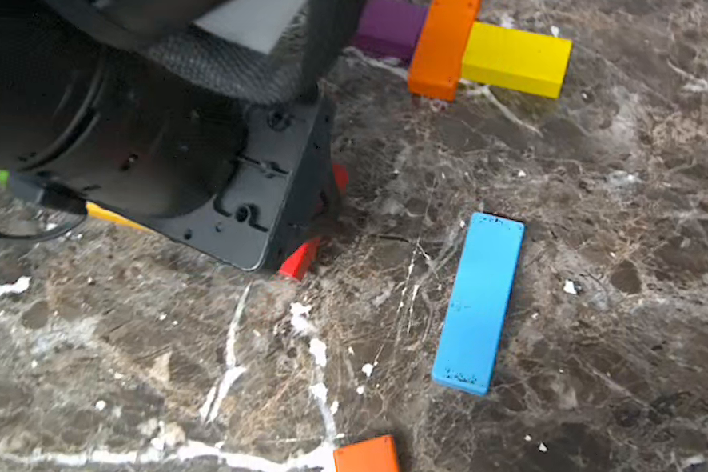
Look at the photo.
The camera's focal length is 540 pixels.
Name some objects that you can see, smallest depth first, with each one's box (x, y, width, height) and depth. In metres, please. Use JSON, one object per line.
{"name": "blue block", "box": [433, 213, 92, 183], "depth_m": 0.268}
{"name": "yellow block", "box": [462, 22, 110, 76], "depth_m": 0.319}

